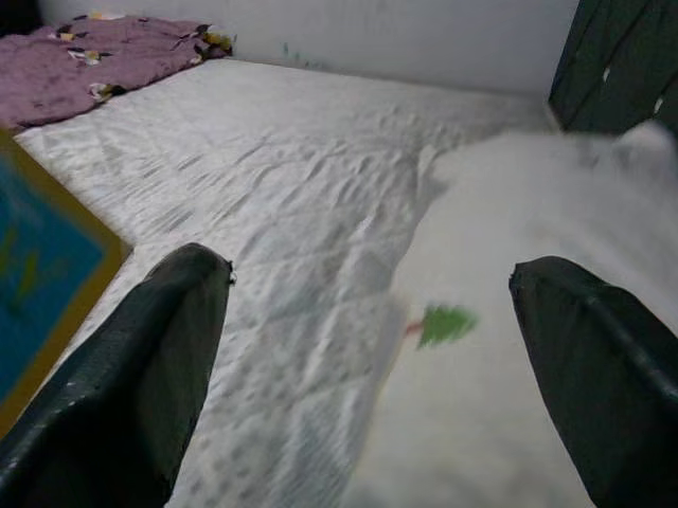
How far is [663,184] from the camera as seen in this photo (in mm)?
434

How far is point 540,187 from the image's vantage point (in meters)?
0.413

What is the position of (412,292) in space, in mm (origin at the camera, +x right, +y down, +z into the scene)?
(65, 36, 378)

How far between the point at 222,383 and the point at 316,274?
194 millimetres

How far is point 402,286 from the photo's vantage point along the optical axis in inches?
15.97

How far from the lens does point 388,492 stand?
0.274 meters

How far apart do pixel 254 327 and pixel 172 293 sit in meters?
0.418

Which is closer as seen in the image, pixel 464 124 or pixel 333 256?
pixel 333 256

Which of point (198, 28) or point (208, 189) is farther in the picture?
point (198, 28)

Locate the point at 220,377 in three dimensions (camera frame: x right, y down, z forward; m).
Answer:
(-0.113, 0.122, 0.421)

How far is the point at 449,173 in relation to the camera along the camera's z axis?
0.541 m

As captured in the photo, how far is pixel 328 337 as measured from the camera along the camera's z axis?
1.561 ft

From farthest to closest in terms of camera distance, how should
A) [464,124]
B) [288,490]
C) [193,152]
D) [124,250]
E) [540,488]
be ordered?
[464,124], [193,152], [288,490], [124,250], [540,488]

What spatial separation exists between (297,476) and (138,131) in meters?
0.822

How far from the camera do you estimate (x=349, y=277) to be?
0.562m

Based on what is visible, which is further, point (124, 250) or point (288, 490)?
point (288, 490)

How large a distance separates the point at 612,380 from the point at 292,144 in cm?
88.9

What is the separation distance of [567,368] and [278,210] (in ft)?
2.059

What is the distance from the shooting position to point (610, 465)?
6.9cm

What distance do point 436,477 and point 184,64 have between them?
1442 millimetres

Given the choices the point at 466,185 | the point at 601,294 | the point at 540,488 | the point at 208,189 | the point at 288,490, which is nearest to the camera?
the point at 601,294

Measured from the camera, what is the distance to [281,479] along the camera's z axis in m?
0.347

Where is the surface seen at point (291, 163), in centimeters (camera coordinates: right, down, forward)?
(-8.8, -16.9, 83.2)
